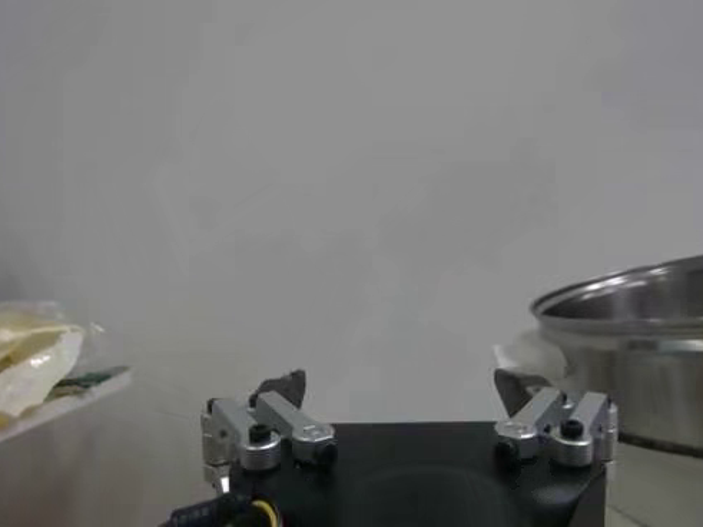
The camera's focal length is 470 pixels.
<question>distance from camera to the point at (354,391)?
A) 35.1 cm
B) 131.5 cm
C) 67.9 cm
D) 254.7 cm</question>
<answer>C)</answer>
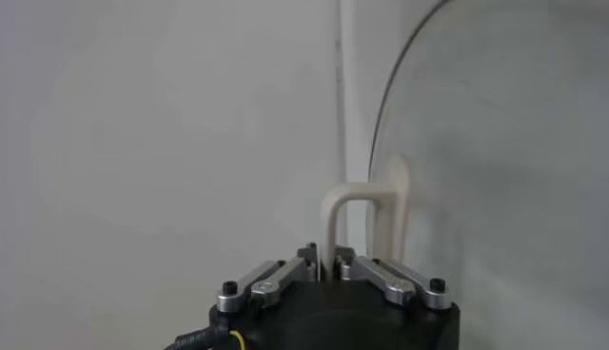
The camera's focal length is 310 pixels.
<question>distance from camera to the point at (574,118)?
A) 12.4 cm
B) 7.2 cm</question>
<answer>A)</answer>
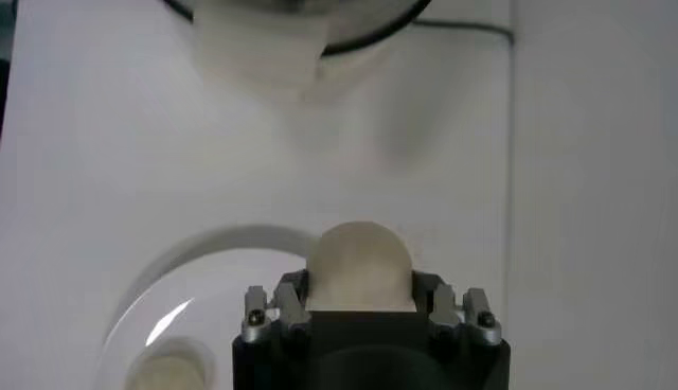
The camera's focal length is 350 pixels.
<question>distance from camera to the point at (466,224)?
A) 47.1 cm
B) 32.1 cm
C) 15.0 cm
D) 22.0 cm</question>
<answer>A)</answer>
